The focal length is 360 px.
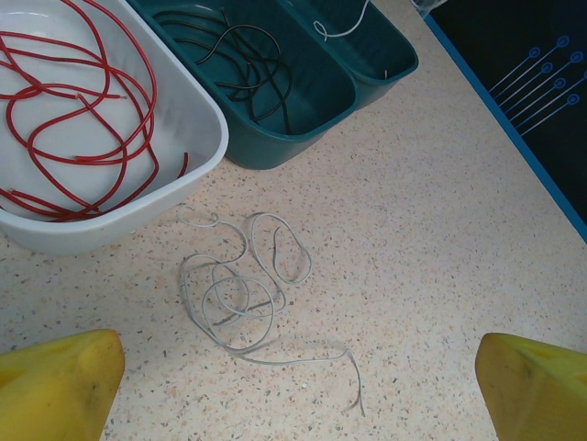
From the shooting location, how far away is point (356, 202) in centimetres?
38.4

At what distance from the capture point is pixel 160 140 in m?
0.308

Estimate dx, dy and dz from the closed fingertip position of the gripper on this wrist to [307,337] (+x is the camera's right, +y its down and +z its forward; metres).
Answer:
(0.010, 0.060, 0.193)

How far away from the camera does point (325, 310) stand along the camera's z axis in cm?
30.4

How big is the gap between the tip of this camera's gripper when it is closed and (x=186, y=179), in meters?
0.165

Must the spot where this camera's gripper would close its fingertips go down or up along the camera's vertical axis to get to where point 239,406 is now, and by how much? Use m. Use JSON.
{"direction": "down", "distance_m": 0.092}

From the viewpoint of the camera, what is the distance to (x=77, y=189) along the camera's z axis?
25.8 cm

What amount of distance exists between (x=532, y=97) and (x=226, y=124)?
2.111 feet

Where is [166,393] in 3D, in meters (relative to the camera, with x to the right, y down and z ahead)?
(-0.081, 0.110, 0.225)

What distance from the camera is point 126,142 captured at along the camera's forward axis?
28.7cm

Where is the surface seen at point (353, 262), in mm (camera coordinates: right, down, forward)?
(58, 40, 343)

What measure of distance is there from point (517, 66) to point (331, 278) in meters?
0.617

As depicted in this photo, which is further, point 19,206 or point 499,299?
point 499,299

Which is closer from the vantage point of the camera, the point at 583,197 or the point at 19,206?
the point at 19,206

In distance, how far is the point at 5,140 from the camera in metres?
0.253

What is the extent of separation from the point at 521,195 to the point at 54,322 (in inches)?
24.11

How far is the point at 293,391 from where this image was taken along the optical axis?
26.0 cm

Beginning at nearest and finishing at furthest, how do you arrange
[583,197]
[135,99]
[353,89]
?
1. [135,99]
2. [353,89]
3. [583,197]

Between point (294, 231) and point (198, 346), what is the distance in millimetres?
132

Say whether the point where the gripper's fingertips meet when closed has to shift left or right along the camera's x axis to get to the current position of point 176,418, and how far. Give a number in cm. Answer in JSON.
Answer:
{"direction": "left", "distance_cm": 7.4}

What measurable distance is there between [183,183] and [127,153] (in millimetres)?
94

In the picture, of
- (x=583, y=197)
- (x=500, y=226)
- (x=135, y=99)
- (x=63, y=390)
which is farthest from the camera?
(x=583, y=197)

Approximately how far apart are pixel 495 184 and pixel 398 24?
0.354 m

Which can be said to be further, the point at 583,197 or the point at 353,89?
the point at 583,197

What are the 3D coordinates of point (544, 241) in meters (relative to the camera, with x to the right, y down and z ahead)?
(0.366, 0.031, 0.516)

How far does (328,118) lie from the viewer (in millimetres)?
394

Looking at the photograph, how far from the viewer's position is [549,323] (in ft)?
1.404
